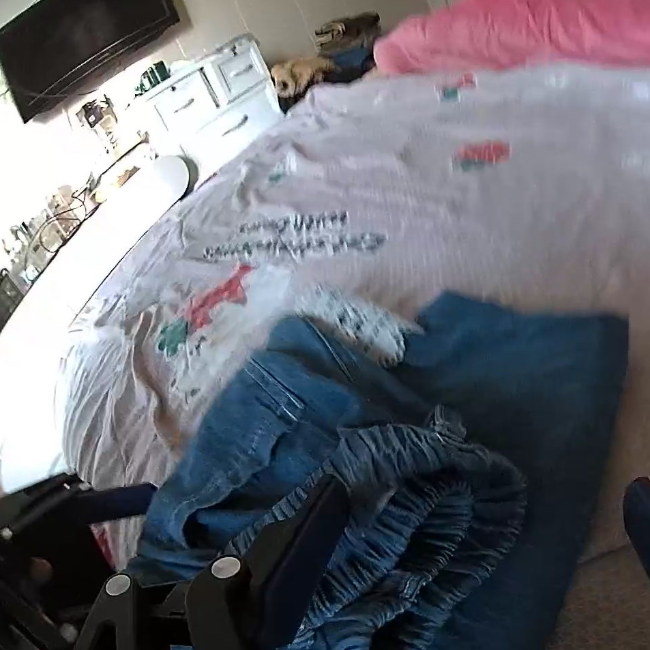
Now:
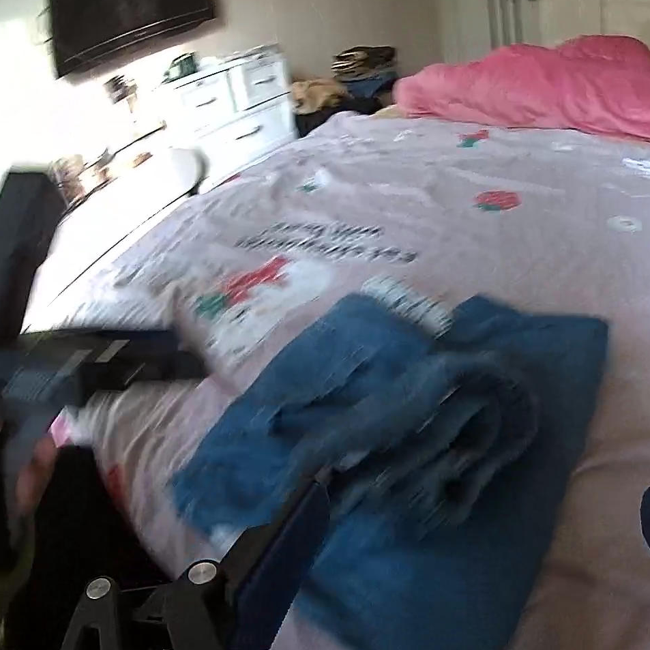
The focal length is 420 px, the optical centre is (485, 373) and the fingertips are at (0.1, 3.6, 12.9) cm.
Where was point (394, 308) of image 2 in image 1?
[338, 330]
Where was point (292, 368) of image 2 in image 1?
[213, 441]
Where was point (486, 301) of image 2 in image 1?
[461, 298]
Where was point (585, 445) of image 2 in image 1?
[597, 515]
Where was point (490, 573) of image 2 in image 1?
out of view
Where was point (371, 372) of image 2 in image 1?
[297, 447]
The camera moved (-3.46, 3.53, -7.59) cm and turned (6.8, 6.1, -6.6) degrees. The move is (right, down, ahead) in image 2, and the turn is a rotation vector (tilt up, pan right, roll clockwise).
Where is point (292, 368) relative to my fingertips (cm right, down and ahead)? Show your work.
Same point in image 1: (213, 441)
Lens distortion: too large to triangulate
Depth: about 22.3 cm
Right of the camera: about -11.1 cm
Down from the camera: about -0.3 cm
From the fingertips = (right, down, depth) - fingertips = (-11.1, -0.3, 22.3) - (0.1, 3.6, 12.9) = (-11.2, -3.9, 9.4) cm
Between the fingers? no
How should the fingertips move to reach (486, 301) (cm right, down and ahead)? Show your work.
Same point in image 1: (461, 298)
Lens distortion: small
Corrected for the turn = (461, 298) rotated by (-6.8, -6.1, 6.6) degrees = (422, 343)
Parallax in x = 422 - 486 = -64 px
Pixels from centre = 422 - 485 = -63 px
Depth = (focal length * move right - pixels from centre * move ahead) / parallax = (420 * (-3.46) - (-63) * (-7.59)) / (-64) = (-1453.2 - 478.17) / (-64) = -1931.37 / (-64) = 30.2 cm
Right of the camera = (x - centre x) * depth / focal length = (486 - 485) * 30.2 / 420 = 0.1 cm
Down from the camera = (y - centre y) * depth / focal length = (301 - 373) * 30.2 / 420 = -5.2 cm
From the fingertips = (right, down, depth) - fingertips = (0.1, -5.2, 30.2) - (0.1, 3.6, 12.9) = (0.0, -8.8, 17.3) cm
Between the fingers? no
